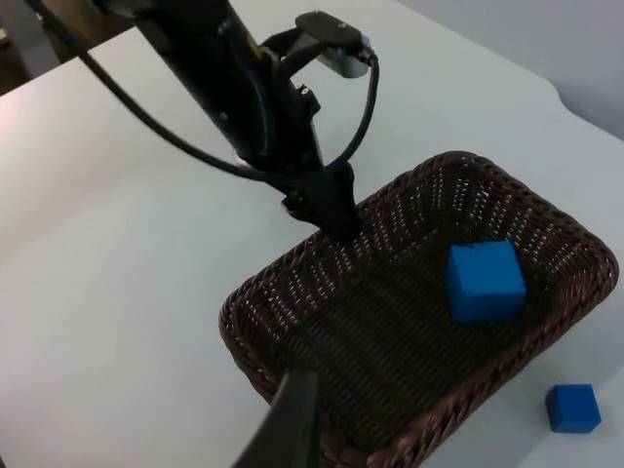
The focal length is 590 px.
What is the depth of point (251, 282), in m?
0.49
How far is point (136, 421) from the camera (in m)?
0.50
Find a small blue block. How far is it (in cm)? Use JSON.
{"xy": [570, 404], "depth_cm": 45.7}
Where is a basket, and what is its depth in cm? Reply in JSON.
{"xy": [356, 314], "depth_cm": 53.2}
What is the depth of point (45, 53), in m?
1.18
